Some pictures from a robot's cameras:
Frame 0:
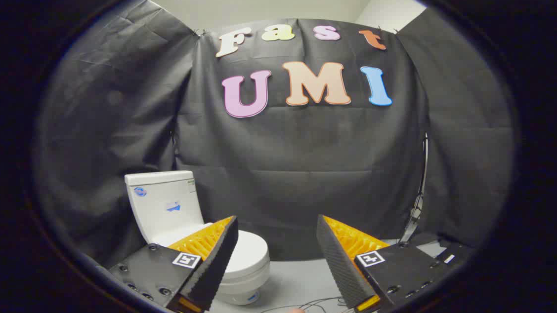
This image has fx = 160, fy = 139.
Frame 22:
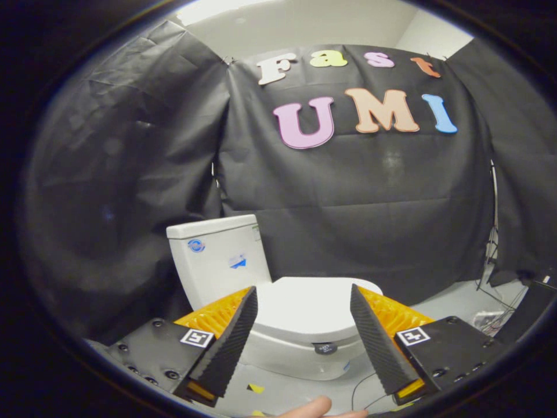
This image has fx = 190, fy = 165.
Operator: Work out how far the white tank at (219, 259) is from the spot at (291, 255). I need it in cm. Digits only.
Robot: 42.2
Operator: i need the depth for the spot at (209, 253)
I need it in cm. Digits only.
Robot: 51.7
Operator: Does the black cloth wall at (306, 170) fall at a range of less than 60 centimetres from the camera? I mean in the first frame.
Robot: No.
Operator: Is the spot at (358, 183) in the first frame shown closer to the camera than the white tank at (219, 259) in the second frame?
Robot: No.
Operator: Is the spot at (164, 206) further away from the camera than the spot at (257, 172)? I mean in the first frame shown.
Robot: No.
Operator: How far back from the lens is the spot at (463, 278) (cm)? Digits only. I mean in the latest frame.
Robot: 61.3
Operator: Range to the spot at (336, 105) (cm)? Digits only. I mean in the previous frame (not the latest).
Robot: 73.4
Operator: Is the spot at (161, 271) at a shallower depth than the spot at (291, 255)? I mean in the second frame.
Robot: Yes.
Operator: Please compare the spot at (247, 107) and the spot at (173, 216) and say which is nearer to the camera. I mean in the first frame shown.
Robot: spot at (173, 216)
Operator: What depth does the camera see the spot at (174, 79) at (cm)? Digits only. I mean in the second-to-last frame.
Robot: 77.4
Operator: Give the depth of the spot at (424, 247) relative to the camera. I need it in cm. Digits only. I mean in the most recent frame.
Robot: 67.7
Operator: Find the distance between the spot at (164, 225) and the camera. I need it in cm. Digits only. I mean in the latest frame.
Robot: 60.5
